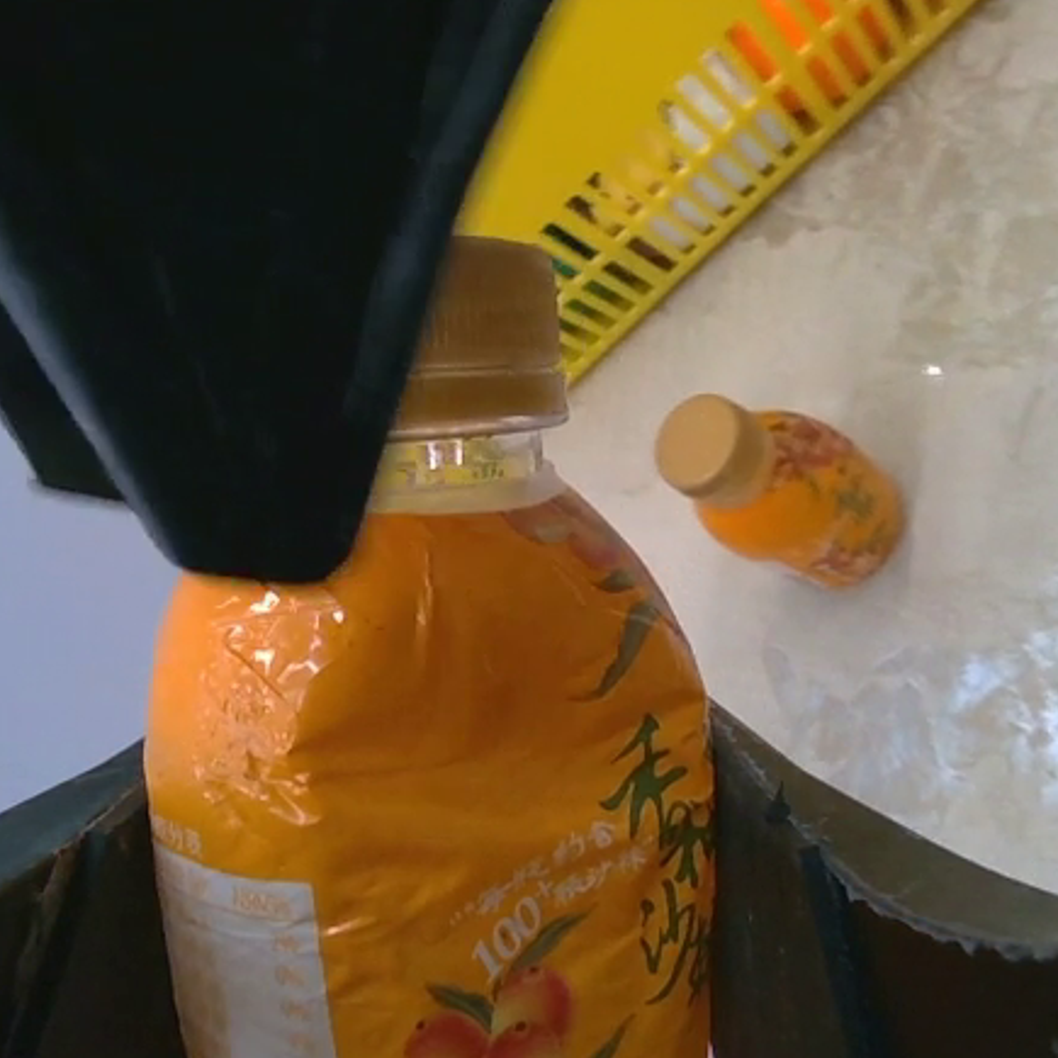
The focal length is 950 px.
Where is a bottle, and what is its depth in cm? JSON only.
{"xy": [431, 779], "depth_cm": 9.1}
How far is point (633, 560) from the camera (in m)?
0.11
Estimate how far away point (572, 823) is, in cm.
9.6
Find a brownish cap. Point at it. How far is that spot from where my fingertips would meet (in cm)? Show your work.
Where the fingertips would meet: pixel (466, 711), depth ≈ 14.8 cm
Brownish cap: pixel (490, 358), depth ≈ 10.3 cm
Forward = object depth - fingertip depth = 10.3 - 14.8 = -4.5 cm
Right of the fingertips ≈ 0.5 cm
Down from the fingertips ≈ -4.6 cm
Straight-line distance = √(forward² + right² + down²) = √((-4.5)² + 0.5² + (-4.6)²) = 6.5 cm
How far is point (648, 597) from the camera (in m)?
0.11
